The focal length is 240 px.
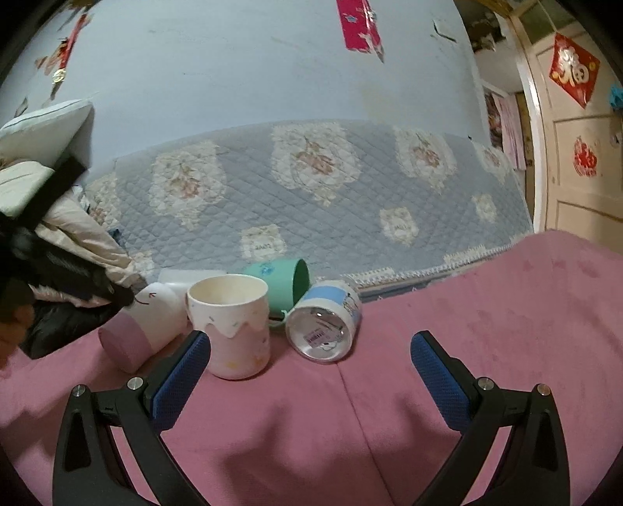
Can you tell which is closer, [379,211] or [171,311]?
[171,311]

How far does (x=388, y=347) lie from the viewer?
10.77 inches

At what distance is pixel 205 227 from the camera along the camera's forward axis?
0.461 m

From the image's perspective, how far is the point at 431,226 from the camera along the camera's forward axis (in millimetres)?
501

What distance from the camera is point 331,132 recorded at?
481mm

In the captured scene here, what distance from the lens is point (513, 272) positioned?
1.227ft

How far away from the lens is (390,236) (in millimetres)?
487

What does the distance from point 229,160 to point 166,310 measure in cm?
35.3

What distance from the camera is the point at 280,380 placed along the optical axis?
0.229 m

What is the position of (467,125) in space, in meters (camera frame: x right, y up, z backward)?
(0.529, 0.464, -0.584)

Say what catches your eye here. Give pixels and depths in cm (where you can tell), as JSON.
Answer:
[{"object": "blue quilted mat", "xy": [311, 187], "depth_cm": 48.2}, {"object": "door", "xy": [576, 156]}, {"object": "blue-white cup", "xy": [325, 321], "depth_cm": 26.1}, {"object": "pink drip mug", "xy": [231, 323], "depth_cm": 19.5}, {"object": "pink blanket", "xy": [506, 304], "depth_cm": 28.3}, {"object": "green cup", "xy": [282, 286], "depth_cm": 31.6}]

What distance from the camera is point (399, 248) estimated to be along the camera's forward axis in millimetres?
482

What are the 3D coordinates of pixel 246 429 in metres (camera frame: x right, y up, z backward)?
(-0.055, -0.142, -0.163)

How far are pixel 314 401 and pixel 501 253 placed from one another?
586mm

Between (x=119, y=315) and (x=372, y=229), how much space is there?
0.466 metres

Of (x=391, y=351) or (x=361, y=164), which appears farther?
(x=361, y=164)

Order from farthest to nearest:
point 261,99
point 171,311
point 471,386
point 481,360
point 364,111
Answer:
point 364,111 > point 261,99 > point 171,311 > point 481,360 > point 471,386

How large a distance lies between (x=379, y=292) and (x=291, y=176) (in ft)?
0.960
